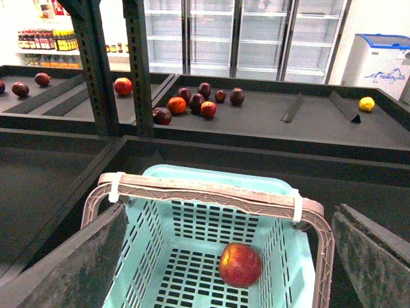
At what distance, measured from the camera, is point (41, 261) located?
0.217ft

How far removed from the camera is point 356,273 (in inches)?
3.44

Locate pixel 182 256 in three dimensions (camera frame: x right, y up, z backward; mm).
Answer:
(-49, -221, -569)

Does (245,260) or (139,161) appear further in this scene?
(139,161)

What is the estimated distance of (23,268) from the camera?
0.462 metres

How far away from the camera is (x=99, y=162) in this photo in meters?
0.769

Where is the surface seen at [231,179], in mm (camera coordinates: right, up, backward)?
(53, -44, -507)

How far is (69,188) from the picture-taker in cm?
65.4

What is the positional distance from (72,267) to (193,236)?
530mm

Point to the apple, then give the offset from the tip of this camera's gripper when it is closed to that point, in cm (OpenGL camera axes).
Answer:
(240,264), offset (6.0, -18.4, -38.6)

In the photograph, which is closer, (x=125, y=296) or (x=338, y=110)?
(x=125, y=296)

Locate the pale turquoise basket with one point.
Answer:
(218, 174)

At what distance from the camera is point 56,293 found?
6.1 cm

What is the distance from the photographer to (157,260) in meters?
0.533

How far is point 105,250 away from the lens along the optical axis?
83 millimetres

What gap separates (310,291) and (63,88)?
1.681m

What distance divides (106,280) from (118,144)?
81.7cm

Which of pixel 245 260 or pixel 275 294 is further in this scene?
pixel 245 260

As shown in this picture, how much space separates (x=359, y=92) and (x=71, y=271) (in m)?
1.799
